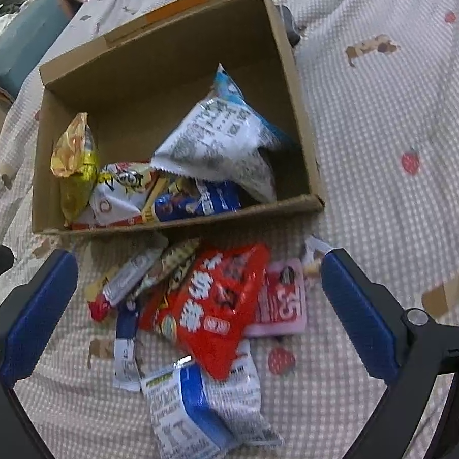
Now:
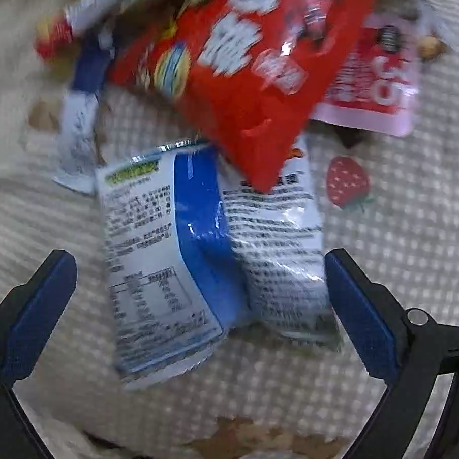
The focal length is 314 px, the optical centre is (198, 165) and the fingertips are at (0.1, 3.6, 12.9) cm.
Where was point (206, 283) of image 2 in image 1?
[203, 424]
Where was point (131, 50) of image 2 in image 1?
[147, 309]
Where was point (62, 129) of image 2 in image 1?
[115, 358]
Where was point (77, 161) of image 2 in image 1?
[126, 375]
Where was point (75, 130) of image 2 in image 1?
[123, 359]
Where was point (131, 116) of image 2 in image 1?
[155, 347]
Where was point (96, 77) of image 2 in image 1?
[130, 327]
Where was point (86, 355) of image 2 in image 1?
out of view
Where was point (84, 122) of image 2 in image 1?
[128, 354]
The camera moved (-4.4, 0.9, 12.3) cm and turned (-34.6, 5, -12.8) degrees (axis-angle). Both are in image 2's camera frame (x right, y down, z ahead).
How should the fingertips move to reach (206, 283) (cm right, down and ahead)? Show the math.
Match in image 1: (203, 424)
Lens distortion: too large to triangulate
Depth ≈ 10.9 cm
Right of the camera ≈ 0.3 cm
Down from the camera ≈ 4.3 cm
From the fingertips = (right, down, depth) - fingertips = (0.3, 4.3, 10.9) - (0.1, 3.6, 12.9) = (0.2, 0.7, -2.0) cm
Between the fingers? yes
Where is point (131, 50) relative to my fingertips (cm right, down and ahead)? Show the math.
Match in image 1: (147, 309)
Lens distortion: too large to triangulate
Depth ≈ 14.0 cm
Right of the camera ≈ -3.2 cm
Down from the camera ≈ -5.5 cm
From the fingertips = (right, down, depth) - fingertips = (-3.2, -5.5, 14.0) - (0.1, 3.6, 12.9) = (-3.3, -9.1, 1.1) cm
Between the fingers? no
